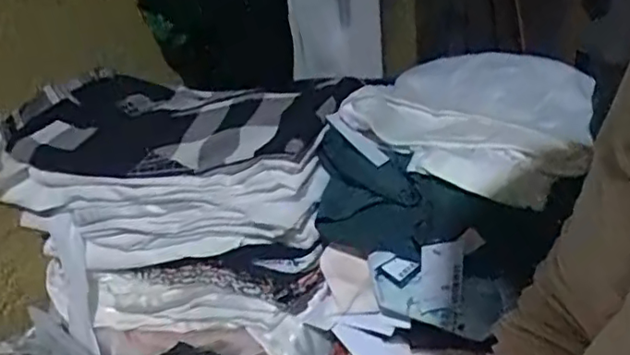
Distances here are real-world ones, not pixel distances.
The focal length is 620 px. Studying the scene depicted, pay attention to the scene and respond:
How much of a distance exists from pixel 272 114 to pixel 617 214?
0.339 metres

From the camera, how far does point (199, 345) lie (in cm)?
67.2

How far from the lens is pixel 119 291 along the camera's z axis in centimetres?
69.9

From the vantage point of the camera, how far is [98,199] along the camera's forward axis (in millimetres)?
654

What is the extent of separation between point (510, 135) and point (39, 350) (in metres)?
0.532

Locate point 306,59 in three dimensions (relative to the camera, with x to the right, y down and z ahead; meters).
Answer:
(-0.026, -0.347, 1.824)

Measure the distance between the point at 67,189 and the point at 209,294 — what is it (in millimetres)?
189

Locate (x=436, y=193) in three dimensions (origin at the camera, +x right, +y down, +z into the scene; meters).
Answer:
(0.106, 0.014, 0.541)

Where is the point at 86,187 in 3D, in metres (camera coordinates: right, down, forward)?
(-0.241, 0.010, 0.651)

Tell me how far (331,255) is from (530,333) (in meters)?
0.208

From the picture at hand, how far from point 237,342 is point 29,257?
277 mm

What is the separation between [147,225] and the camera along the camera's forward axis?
0.648 meters

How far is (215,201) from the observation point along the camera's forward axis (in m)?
0.607

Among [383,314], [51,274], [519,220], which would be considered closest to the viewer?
[519,220]

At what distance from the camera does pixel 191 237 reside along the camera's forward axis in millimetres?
638

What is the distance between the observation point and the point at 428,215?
0.539 m

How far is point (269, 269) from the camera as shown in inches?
24.01

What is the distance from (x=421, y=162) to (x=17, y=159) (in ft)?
1.425

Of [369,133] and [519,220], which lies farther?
[369,133]

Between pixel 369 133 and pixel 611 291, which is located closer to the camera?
pixel 611 291

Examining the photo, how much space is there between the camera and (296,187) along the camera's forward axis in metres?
0.558

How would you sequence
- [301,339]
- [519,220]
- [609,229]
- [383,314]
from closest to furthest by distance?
[609,229], [519,220], [383,314], [301,339]

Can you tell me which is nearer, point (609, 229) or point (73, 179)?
point (609, 229)
